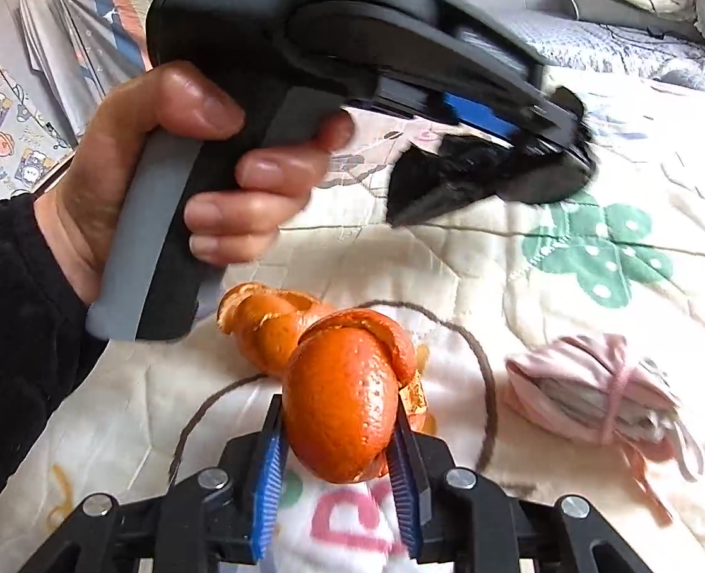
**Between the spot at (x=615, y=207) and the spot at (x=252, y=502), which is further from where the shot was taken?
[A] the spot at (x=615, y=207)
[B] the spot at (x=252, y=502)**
[A]

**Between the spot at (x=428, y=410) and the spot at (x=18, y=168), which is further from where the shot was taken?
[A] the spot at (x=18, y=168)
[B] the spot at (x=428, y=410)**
[A]

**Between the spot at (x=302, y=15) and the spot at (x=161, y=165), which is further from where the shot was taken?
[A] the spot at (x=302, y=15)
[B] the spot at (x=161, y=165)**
[B]

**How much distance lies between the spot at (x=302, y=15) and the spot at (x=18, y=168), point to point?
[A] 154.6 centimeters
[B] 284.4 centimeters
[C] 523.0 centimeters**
[B]

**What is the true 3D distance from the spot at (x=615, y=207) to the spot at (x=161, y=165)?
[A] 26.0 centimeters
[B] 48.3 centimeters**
[A]

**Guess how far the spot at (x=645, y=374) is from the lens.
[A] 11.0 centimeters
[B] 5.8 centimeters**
[A]

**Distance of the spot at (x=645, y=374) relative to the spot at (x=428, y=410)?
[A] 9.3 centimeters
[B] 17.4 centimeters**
[A]

